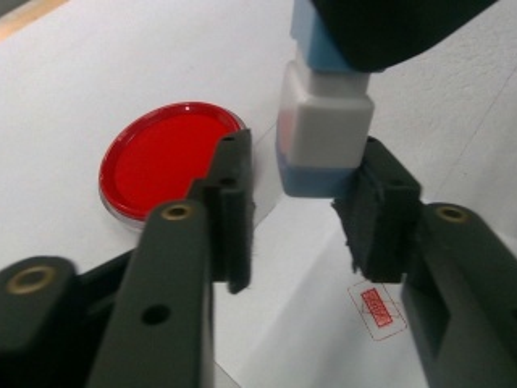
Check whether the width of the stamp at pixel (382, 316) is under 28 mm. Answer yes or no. Yes.
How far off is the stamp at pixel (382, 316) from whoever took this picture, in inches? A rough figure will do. 5 in.
